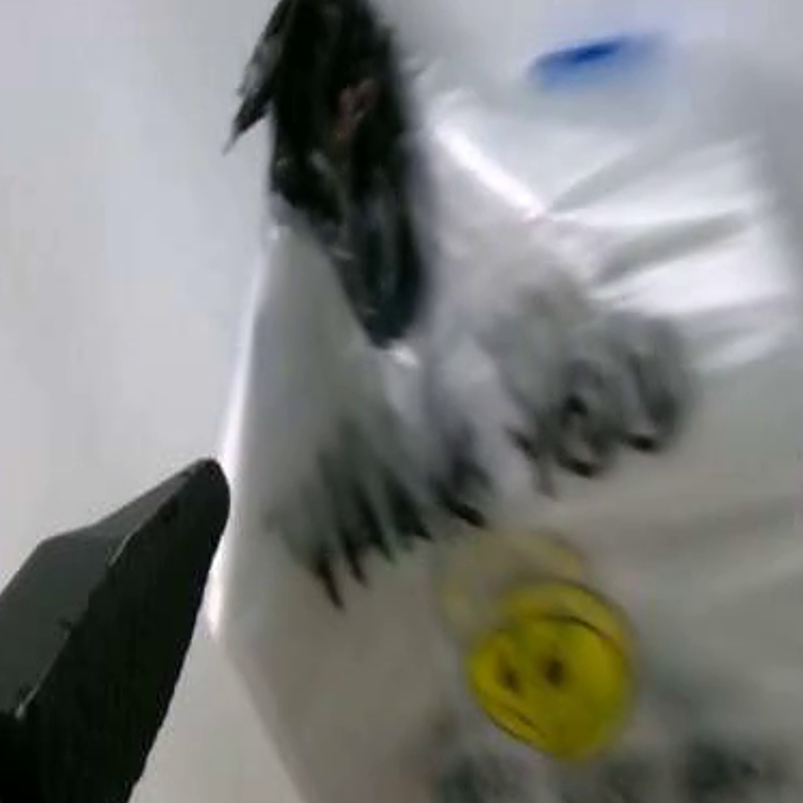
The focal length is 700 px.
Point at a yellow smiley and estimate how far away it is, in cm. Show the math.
Location: (552, 661)
Edges: (489, 626), (630, 709)
Size in pixels = √((630 − 489)² + (709 − 626)²) = 164 px
True size ≈ 7.7 cm
Depth = focal length × true size ÷ size in pixels = 700 × 7.7 ÷ 164 = 32.9 cm
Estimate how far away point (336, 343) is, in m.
0.360
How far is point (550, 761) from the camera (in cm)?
36.3
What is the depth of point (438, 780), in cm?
41.5
